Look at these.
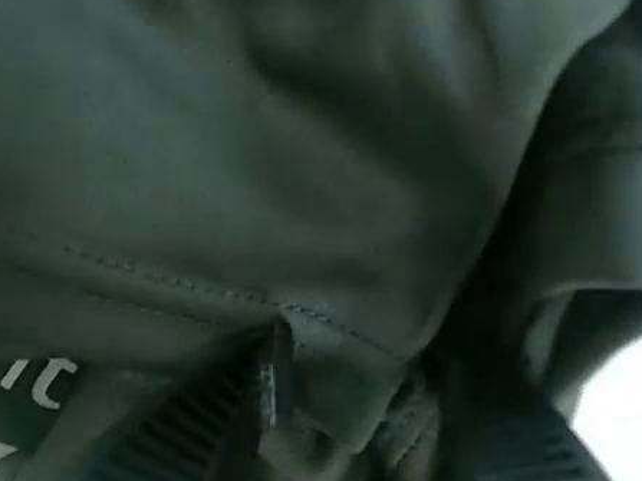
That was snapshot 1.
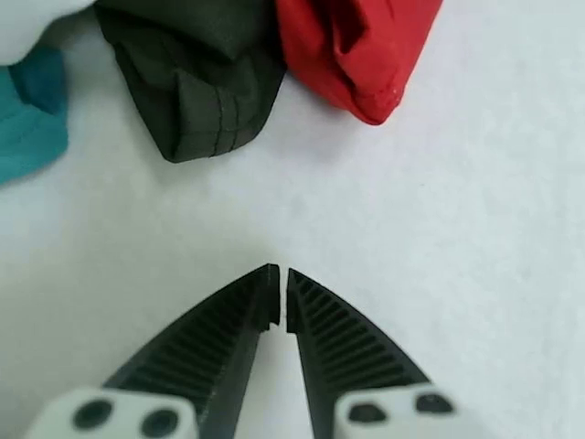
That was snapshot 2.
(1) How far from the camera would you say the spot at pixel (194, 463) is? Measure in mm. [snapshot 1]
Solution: 93 millimeters
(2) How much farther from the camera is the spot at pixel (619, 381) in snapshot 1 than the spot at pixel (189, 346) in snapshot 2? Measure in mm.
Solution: 52 millimeters
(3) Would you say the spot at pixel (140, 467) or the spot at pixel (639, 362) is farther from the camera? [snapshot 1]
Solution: The spot at pixel (639, 362)
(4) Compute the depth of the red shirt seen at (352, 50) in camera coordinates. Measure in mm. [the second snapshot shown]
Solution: 105 millimeters
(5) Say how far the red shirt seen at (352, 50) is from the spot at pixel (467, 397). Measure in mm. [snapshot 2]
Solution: 111 millimeters
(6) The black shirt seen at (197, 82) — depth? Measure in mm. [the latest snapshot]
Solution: 118 millimeters
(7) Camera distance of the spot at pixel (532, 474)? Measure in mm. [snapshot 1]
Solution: 87 millimeters
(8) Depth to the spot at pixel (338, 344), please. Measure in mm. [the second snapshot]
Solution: 95 millimeters
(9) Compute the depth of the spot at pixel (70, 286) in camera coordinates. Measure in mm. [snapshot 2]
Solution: 135 millimeters
